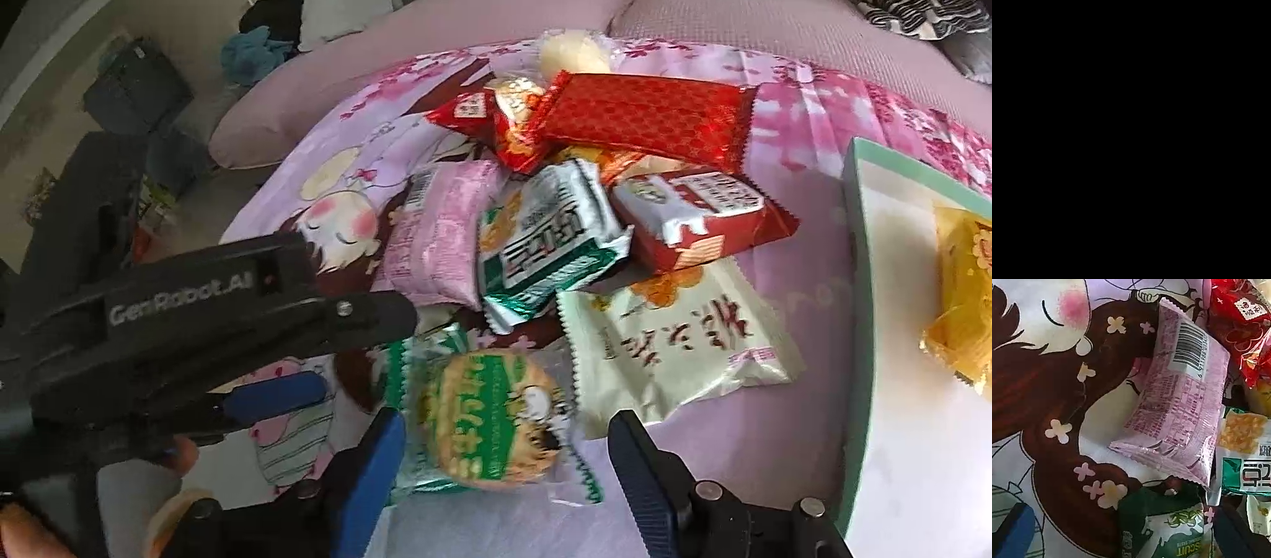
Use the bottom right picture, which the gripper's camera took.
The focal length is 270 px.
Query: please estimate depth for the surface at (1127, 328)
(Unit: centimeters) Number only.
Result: 17.1
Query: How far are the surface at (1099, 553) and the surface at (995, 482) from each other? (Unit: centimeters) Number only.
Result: 6.4
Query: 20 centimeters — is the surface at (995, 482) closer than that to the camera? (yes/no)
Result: yes
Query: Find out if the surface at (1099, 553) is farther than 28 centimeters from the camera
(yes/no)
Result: no
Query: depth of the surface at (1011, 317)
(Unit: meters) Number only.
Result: 0.134
